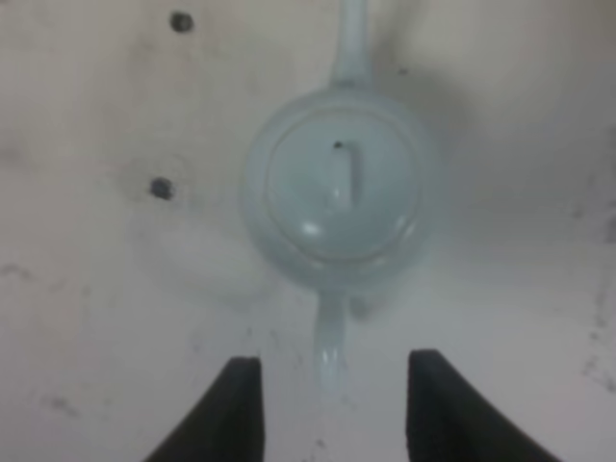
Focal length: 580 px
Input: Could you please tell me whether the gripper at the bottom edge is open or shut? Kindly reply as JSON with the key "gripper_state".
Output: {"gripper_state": "open"}
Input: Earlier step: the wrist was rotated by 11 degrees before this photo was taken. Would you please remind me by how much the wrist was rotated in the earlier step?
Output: The wrist was rotated by 11 degrees.
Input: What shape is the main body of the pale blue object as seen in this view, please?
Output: Round, like a circle.
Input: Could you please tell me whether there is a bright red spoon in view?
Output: No, there isn't.
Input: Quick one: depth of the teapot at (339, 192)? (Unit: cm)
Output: Approx. 24.4cm.
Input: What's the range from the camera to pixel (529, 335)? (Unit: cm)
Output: Approx. 24.1cm.
